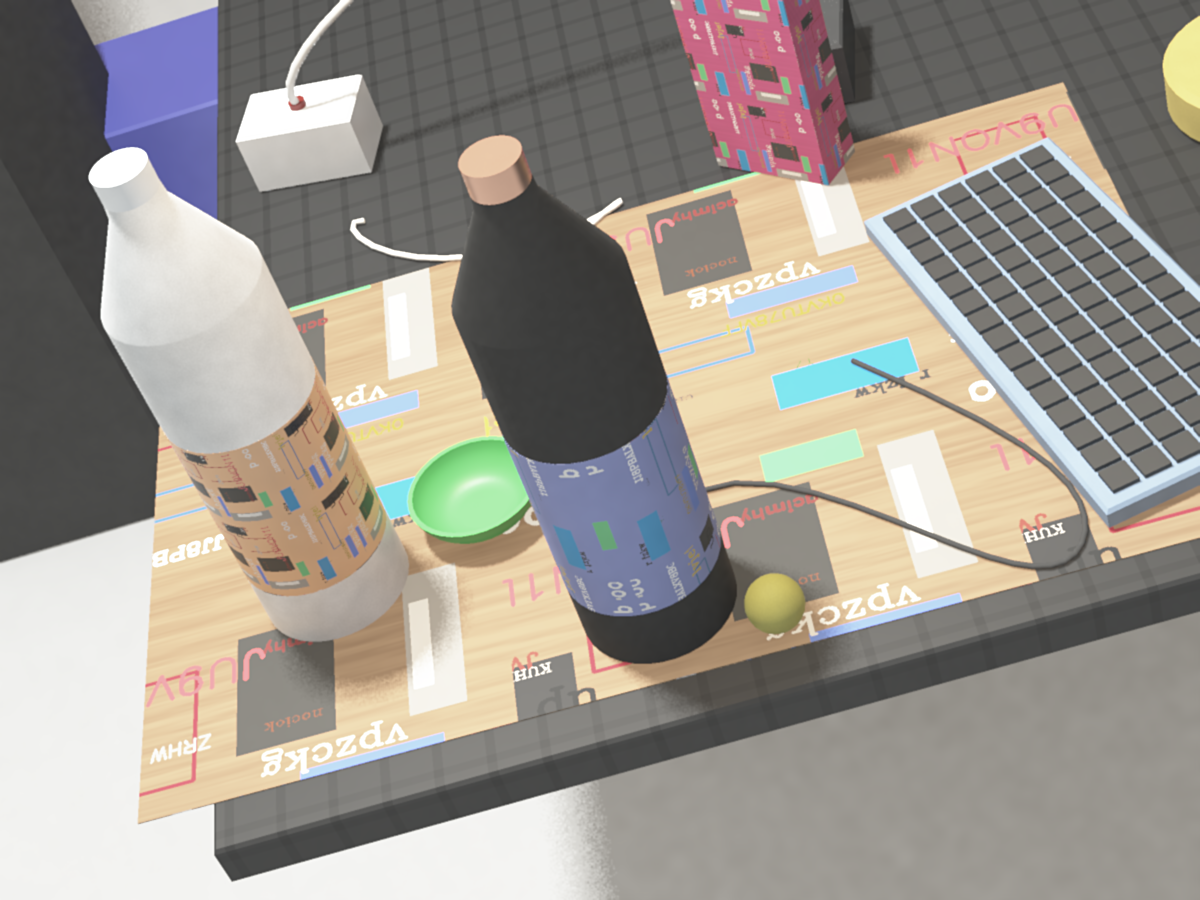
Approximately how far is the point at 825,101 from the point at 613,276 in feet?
1.36

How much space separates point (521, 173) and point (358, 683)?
1.168 ft

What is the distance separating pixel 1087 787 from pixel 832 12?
88.9 cm

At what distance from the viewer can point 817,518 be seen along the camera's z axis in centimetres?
120.6

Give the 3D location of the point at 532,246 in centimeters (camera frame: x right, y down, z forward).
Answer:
(-3.1, -9.3, 99.6)

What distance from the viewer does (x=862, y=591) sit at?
3.806 ft

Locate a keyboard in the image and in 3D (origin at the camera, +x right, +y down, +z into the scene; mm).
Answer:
(1064, 320), at (265, -74, 1243)

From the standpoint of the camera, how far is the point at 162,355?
109.2 centimetres

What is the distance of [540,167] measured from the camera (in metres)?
1.51

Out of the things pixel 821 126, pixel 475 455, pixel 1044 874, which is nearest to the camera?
pixel 475 455

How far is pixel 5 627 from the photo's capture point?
2.61m

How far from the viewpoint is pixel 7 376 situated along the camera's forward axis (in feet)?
8.21

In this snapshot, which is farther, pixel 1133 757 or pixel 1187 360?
pixel 1133 757

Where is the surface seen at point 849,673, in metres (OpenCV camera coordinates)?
(0.129, 0.115, 1.125)

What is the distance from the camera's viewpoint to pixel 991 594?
1136 millimetres

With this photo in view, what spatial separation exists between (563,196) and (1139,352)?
44.3cm

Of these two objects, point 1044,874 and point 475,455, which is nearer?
point 475,455

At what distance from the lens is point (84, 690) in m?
2.49
